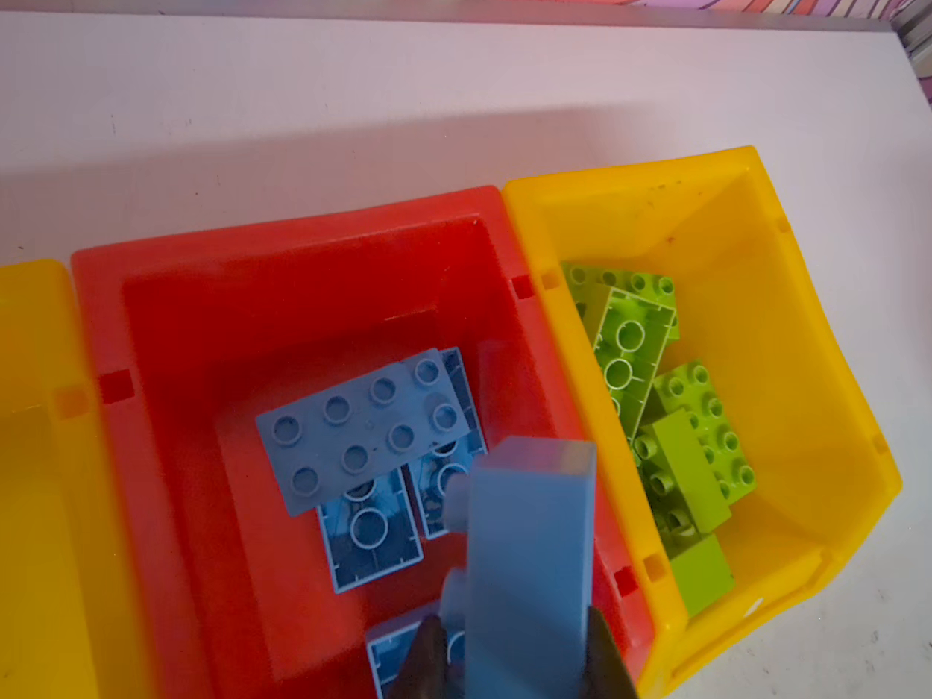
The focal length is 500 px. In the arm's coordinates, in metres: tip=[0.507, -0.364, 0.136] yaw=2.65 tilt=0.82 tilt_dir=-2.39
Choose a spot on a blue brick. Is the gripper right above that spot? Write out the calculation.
Blue brick: pixel (528, 535)
Where the gripper would land: (489, 653)
Error right in the image ≈ -0.004 m
Error up in the image ≈ 0.020 m
Image right, in the arm's axes = (cos(yaw), sin(yaw)) = (cos(2.65), sin(2.65)) = (-0.882, 0.472)
Image up, in the arm's axes = (-sin(yaw), cos(yaw)) = (-0.472, -0.882)
Move = error right × image right + error up × image up = -0.004 × (-0.882, 0.472) + 0.020 × (-0.472, -0.882) = (-0.006, -0.020) m
New position = tip + move = (0.507, -0.364) + (-0.006, -0.020) = (0.501, -0.384) m
Distance to move = √((-0.006)² + (-0.020)²) = 0.021 m
Lined up (within 0.02 m)? 0.021 ≥ 0.02, so no
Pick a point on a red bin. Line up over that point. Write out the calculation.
Red bin: pixel (315, 248)
Where the gripper would land: (489, 653)
Error right in the image ≈ -0.039 m
Error up in the image ≈ 0.095 m
Image right, in the arm's axes = (cos(yaw), sin(yaw)) = (cos(2.65), sin(2.65)) = (-0.882, 0.472)
Image up, in the arm's axes = (-sin(yaw), cos(yaw)) = (-0.472, -0.882)
Move = error right × image right + error up × image up = -0.039 × (-0.882, 0.472) + 0.095 × (-0.472, -0.882) = (-0.010, -0.102) m
New position = tip + move = (0.507, -0.364) + (-0.010, -0.102) = (0.497, -0.466) m
Distance to move = √((-0.010)² + (-0.102)²) = 0.102 m
Lined up already (within 0.02 m)? 0.102 ≥ 0.02, so no
